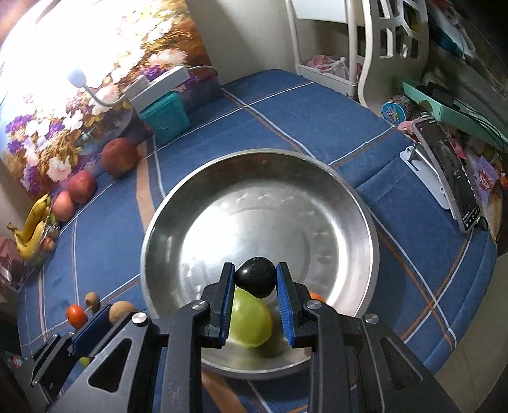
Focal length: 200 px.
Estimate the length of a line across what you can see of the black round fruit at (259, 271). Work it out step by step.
Real size: about 2.3 cm
Endpoints: (248, 292), (267, 259)
Apparent size = sqrt((267 - 248)^2 + (292 - 259)^2) = 38 px
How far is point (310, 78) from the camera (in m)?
0.421
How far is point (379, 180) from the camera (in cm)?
20.5
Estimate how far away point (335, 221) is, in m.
0.187
